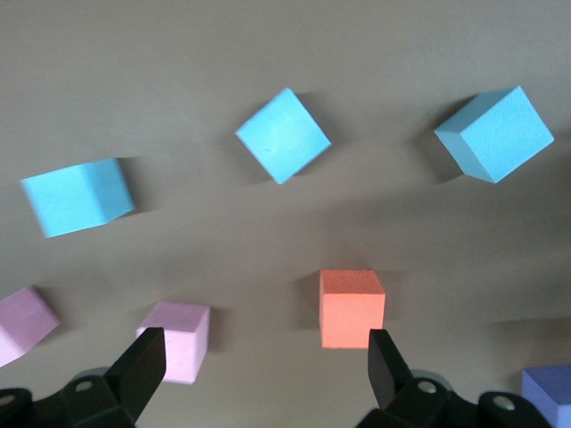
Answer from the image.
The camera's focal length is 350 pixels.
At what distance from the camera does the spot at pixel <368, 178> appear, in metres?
About 0.370 m from the camera.

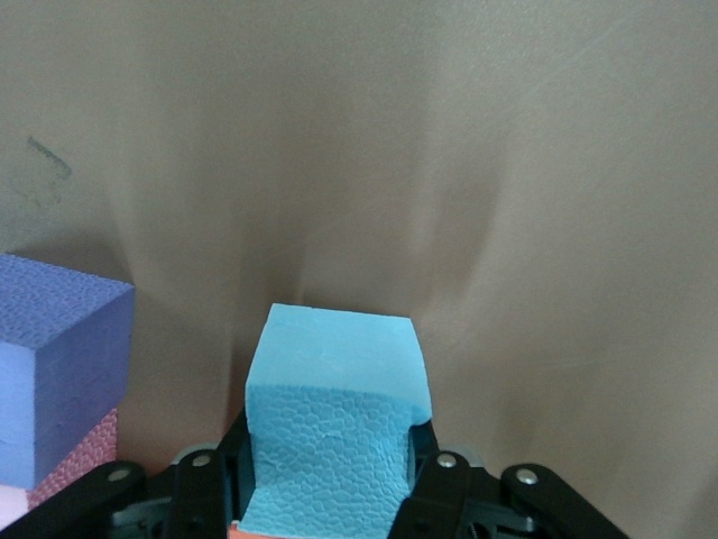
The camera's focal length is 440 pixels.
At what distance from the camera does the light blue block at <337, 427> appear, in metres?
About 0.133 m from the camera.

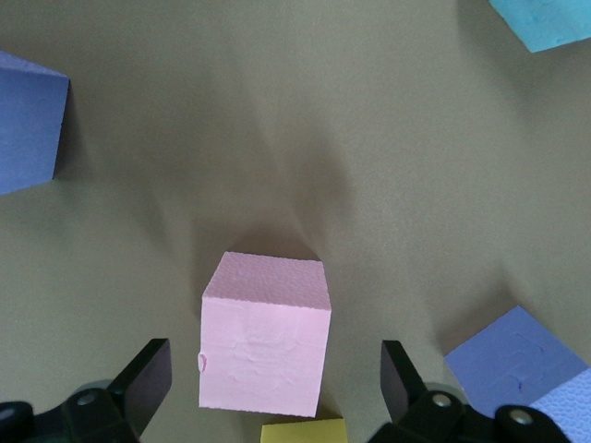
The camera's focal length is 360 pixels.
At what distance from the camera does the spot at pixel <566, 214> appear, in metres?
About 0.208 m from the camera.

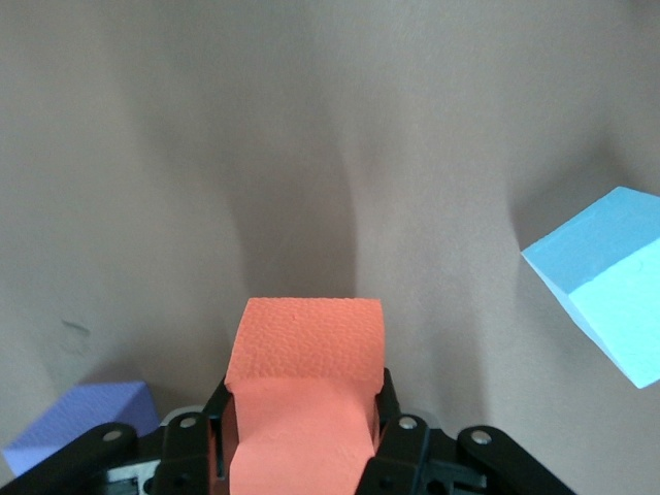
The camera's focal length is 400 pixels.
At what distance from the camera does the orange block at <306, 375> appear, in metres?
About 0.134 m from the camera.

